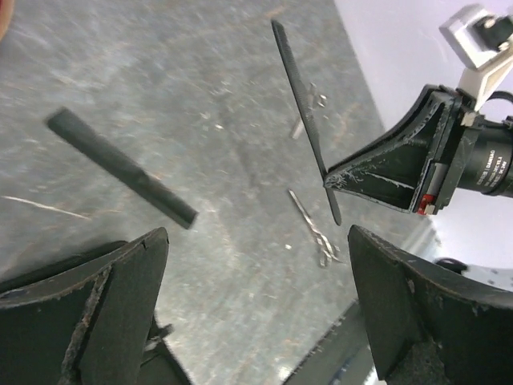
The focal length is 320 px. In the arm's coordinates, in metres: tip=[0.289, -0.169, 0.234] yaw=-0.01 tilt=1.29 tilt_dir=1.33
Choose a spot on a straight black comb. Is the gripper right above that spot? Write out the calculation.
Straight black comb: at (300, 92)
Spot straight below the gripper: (120, 270)
Gap right in the picture ≈ 0.093 m
Gap up in the picture ≈ 0.156 m
Picture right, in the arm's axes = (cos(yaw), sin(yaw)) = (cos(-0.01), sin(-0.01)) = (1.000, -0.010)
Picture up, in the arm's axes = (-sin(yaw), cos(yaw)) = (0.010, 1.000)
Move = gap right · picture right + gap up · picture up = 0.093 · (1.000, -0.010) + 0.156 · (0.010, 1.000) = (0.095, 0.155) m
Goal = tip + move = (0.289, -0.169) + (0.095, 0.155) = (0.384, -0.014) m
Distance to move = √(0.095² + 0.155²) = 0.182 m
Lined up (within 0.02 m)? 0.182 ≥ 0.02, so no
